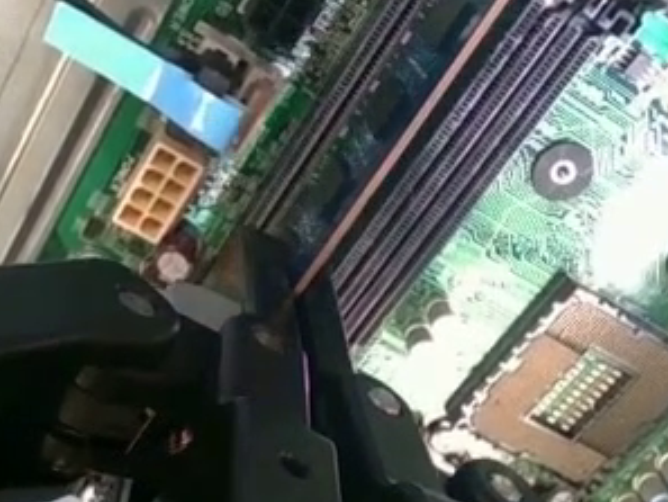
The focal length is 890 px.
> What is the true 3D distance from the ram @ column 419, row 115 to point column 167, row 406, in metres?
Approximately 0.080 metres.
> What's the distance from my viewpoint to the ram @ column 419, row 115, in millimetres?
Maybe 166 millimetres.
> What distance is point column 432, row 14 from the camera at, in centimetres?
Approximately 15.8 centimetres.
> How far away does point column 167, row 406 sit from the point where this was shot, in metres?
Approximately 0.110 metres.
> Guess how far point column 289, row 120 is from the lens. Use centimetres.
Estimated at 16.6 centimetres.
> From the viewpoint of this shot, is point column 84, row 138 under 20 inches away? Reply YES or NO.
YES
